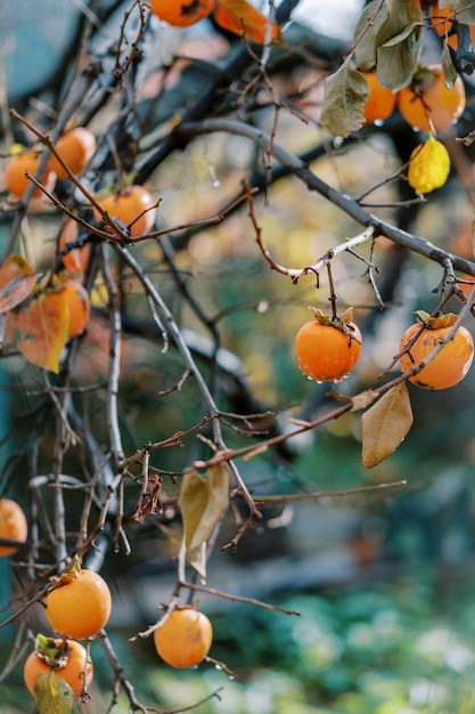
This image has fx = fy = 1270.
Input: The ripe persimmon at x=328, y=347 — how wide is it in reality, in inches? Answer in a sentence.
Output: I'd say 2.3 inches.
Input: How wide is the small orange fruit at x=79, y=603 where the fingers would close on it, in inches? Tell me briefly.
Output: Approximately 2.3 inches.
Input: I'd like the distance from the camera to the ripe persimmon at x=328, y=347. Report lengths in inches. Answer in a sentence.
Output: I'd estimate 44.8 inches.
Input: How long is the curled dry leaf at x=202, y=510 in actual size, in inches? Tell me briefly.
Output: 3.3 inches or so.
